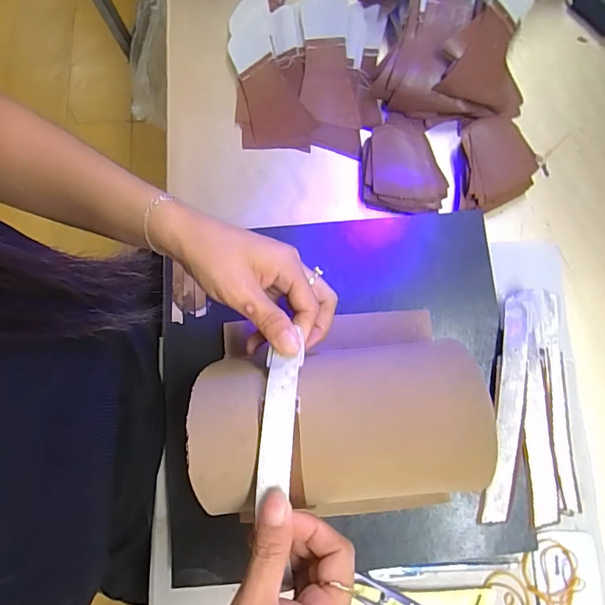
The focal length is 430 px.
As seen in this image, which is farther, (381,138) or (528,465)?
(381,138)

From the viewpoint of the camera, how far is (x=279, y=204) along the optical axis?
44.7 cm

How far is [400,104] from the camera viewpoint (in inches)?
17.40

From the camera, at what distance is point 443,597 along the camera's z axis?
0.366 metres

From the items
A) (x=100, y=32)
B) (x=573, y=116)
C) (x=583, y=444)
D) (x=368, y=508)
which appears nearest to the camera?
(x=368, y=508)

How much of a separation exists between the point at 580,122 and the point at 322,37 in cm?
28.1

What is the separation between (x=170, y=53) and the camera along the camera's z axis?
19.59 inches

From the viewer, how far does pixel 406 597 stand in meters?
0.366

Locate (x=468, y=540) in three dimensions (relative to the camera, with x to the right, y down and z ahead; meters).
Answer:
(0.137, 0.196, 0.357)

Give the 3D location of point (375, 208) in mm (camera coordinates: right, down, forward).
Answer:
(74, -95, 439)

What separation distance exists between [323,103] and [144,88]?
372 millimetres

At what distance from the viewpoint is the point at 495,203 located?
433mm

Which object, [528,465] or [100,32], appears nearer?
[528,465]

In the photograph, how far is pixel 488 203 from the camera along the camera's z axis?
421 millimetres

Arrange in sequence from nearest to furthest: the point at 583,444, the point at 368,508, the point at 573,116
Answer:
the point at 368,508 < the point at 583,444 < the point at 573,116

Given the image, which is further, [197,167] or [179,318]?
[197,167]

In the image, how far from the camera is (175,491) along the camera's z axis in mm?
388

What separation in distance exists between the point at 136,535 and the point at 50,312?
0.950 ft

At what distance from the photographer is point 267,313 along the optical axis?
285 mm

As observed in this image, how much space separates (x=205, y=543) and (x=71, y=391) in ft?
0.705

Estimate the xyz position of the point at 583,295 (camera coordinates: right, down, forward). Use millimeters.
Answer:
(269, -7, 415)

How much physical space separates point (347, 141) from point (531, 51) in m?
0.225

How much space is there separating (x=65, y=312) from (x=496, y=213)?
39.4 cm
